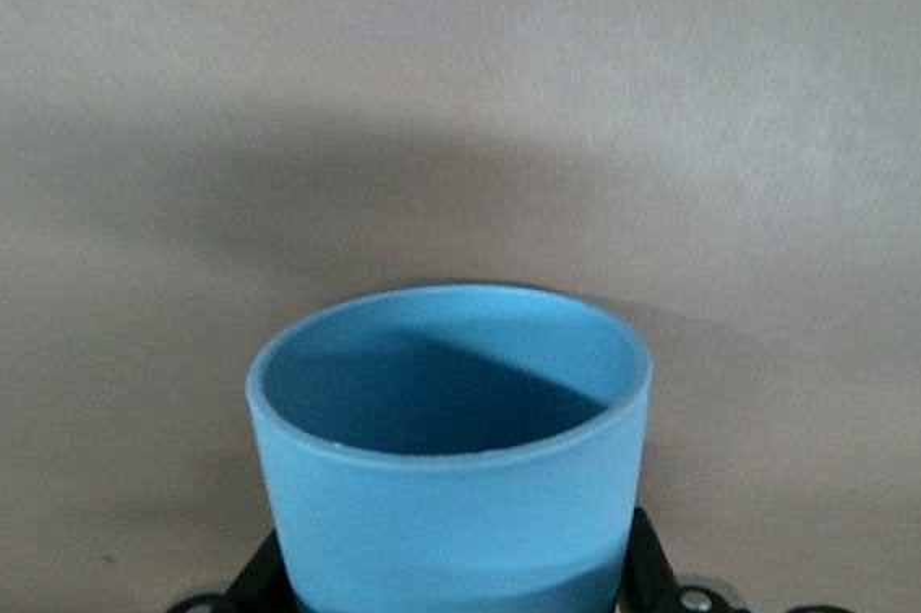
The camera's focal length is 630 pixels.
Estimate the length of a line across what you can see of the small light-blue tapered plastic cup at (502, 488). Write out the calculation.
Actual size ~ 6.8 cm
Edges: (268, 488), (636, 488)
Size in pixels = 636 - 268 = 368 px
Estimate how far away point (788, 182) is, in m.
0.152
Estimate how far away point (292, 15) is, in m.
0.147
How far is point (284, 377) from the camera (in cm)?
13.1
